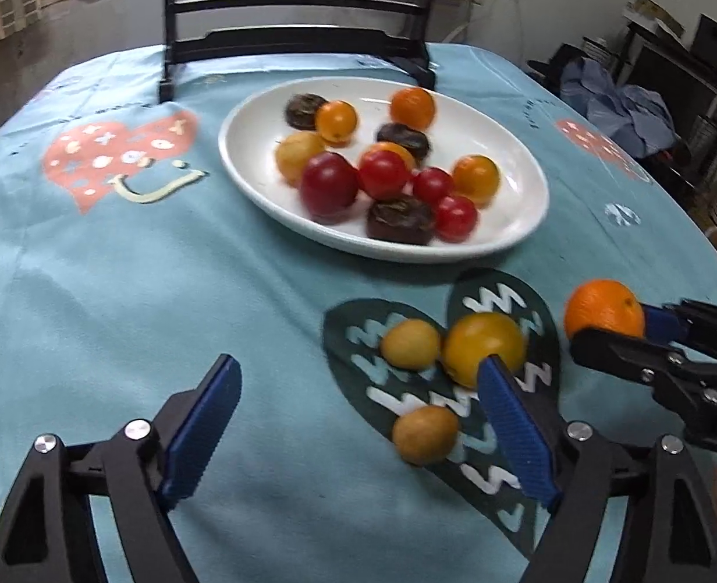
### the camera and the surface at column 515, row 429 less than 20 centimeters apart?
Yes.

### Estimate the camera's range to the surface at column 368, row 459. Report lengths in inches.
Approximately 5.8 inches.

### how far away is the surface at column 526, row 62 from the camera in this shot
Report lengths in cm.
Approximately 109.3 centimeters.

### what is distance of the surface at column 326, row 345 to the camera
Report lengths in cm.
Approximately 17.3 centimeters.

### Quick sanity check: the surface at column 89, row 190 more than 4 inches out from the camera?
Yes.

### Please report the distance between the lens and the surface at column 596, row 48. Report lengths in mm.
Approximately 953 millimeters.

